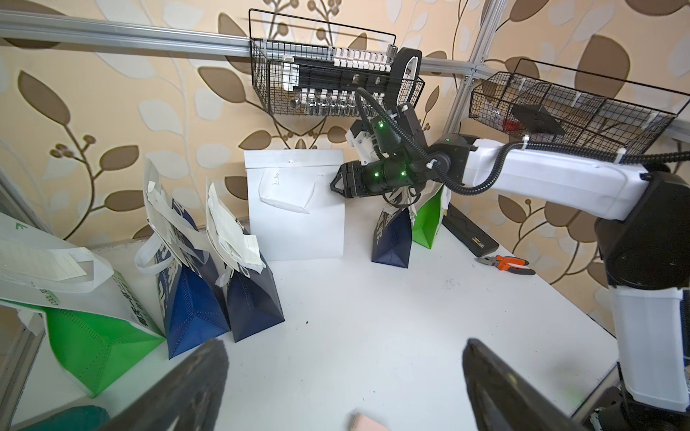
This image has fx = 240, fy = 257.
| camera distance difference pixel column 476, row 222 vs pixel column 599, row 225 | 0.613 meters |
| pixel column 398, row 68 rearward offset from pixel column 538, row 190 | 0.213 meters |
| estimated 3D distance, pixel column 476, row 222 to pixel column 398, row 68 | 0.643 meters |
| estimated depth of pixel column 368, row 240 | 0.709 meters |
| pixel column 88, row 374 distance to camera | 0.358 meters |
